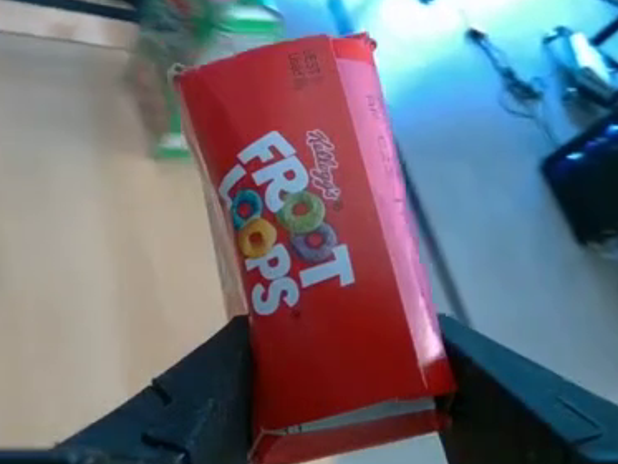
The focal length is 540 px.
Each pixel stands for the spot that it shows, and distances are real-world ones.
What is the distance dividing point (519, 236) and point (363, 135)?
2413mm

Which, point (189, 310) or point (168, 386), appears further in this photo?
point (189, 310)

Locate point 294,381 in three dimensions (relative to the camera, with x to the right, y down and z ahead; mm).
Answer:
(-2, 24, 84)

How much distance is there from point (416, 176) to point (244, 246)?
7.053 feet

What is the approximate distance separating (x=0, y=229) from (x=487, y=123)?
2633mm

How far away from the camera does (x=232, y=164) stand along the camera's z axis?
9.2cm

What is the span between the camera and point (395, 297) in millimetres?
85

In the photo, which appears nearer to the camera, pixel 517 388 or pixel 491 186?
pixel 517 388

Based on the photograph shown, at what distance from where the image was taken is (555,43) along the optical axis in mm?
3466

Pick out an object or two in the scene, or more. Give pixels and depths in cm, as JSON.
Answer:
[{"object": "glossy printed red cardboard box", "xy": [312, 295], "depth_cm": 8.6}]

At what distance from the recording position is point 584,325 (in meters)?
2.252

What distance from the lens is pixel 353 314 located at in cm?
8.5

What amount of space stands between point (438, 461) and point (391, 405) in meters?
1.677

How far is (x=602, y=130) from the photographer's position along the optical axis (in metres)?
2.441

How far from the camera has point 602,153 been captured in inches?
96.01

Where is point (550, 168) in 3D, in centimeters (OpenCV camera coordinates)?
(117.6, -30.9, 264.7)

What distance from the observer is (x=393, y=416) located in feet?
0.277

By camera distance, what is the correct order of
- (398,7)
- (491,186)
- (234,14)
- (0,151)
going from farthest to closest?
(398,7), (491,186), (0,151), (234,14)
